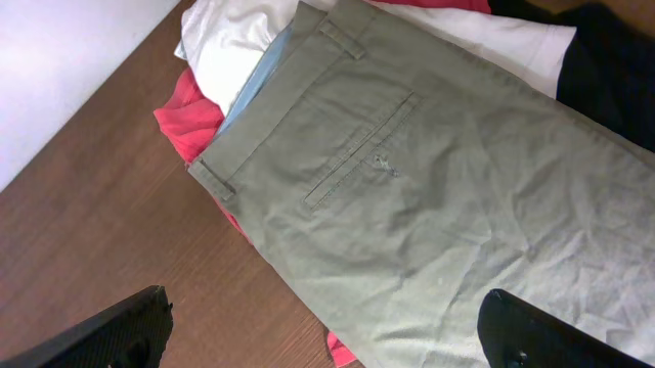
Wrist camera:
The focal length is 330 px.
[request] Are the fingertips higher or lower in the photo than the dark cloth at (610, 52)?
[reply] lower
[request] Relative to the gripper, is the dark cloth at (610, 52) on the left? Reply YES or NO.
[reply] NO
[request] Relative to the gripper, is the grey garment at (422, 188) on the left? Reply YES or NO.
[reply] NO
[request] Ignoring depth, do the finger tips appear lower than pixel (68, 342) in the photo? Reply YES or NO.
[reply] NO
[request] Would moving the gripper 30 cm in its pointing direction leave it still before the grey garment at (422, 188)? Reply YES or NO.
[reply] NO
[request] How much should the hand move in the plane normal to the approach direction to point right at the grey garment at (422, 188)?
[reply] right: 7.7 cm / down: 4.4 cm
